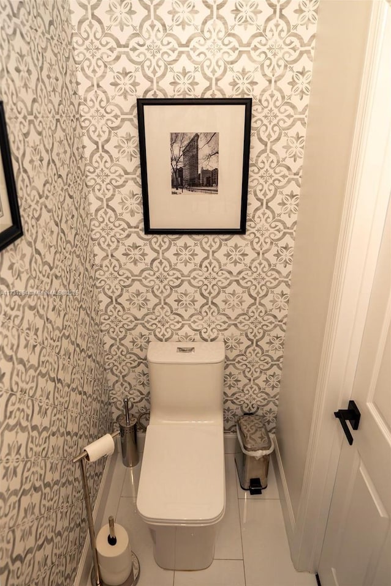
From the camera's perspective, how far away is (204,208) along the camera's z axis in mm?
1844

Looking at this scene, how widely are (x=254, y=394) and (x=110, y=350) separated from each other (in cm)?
82

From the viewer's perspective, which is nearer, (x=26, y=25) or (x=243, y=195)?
(x=26, y=25)

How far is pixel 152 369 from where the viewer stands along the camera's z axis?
2.02 metres

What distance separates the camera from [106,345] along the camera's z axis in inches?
84.6

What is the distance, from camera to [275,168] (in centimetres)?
179

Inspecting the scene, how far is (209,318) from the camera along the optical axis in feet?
6.86

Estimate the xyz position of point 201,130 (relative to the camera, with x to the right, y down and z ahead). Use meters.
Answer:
(0.02, -0.67, 1.71)

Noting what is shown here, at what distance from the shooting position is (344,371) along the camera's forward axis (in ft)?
4.60

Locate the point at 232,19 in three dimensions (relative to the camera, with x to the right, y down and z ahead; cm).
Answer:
(14, -104, 157)

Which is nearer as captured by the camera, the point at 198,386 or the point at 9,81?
the point at 9,81

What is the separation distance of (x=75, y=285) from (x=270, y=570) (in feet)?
4.94

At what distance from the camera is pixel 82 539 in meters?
1.78

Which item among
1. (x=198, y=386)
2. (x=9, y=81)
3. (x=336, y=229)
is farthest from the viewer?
(x=198, y=386)

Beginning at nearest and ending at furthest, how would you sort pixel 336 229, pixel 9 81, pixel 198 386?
pixel 9 81
pixel 336 229
pixel 198 386

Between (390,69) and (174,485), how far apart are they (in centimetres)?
163

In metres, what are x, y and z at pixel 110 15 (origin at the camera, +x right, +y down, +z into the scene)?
(-0.32, -1.06, 1.57)

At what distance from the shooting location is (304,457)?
172cm

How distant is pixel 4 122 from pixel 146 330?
1.26 metres

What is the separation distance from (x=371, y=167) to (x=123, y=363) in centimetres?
154

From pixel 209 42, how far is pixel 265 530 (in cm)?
217

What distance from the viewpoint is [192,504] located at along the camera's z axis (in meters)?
1.63
